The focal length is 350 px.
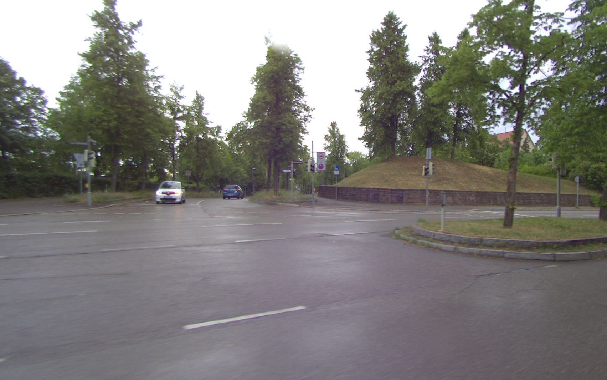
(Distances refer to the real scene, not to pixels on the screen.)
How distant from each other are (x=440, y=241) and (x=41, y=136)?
28.8 metres

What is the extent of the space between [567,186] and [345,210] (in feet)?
110

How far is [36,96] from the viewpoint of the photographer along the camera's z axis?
87.3 ft

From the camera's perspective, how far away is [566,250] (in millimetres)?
7814

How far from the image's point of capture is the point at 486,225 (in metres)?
10.4

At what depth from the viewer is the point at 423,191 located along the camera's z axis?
2777cm

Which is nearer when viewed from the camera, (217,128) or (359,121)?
(359,121)

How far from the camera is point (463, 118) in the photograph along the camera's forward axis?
39.1 m

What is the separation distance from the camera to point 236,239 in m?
8.69

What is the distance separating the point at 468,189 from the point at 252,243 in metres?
26.3

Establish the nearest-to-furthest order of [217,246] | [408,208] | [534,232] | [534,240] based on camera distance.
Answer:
1. [217,246]
2. [534,240]
3. [534,232]
4. [408,208]

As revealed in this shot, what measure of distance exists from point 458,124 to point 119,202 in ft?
110

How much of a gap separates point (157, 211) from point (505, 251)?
14.0m

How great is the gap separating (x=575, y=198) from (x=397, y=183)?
21566 millimetres

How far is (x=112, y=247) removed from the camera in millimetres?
7265

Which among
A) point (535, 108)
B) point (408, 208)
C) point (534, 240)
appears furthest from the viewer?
point (408, 208)

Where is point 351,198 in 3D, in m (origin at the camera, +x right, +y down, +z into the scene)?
(3.99, 0.72, 29.27)

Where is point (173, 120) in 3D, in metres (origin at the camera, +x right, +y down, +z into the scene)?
(-12.70, -6.49, 34.39)

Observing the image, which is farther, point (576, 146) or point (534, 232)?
point (576, 146)

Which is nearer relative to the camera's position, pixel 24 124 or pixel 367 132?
pixel 24 124

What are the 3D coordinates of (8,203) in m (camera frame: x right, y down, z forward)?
(-13.86, 0.61, 16.66)

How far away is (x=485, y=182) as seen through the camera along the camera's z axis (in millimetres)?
33968

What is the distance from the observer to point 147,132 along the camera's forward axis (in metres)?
24.3
